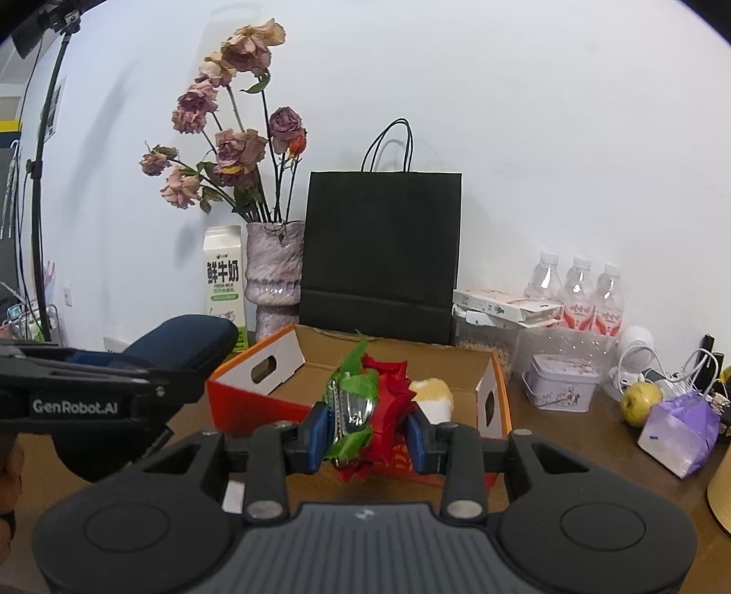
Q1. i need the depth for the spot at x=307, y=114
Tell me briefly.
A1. Around 58.3 cm.

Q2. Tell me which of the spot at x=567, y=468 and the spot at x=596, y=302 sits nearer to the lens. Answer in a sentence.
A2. It's the spot at x=567, y=468.

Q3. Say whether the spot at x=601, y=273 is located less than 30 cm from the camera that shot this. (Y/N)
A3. N

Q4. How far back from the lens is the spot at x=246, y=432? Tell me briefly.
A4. Roughly 35.7 cm from the viewpoint.

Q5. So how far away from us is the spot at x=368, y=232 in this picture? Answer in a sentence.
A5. I'd say 50.7 cm.

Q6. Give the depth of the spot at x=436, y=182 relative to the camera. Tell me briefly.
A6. Looks like 44.4 cm.

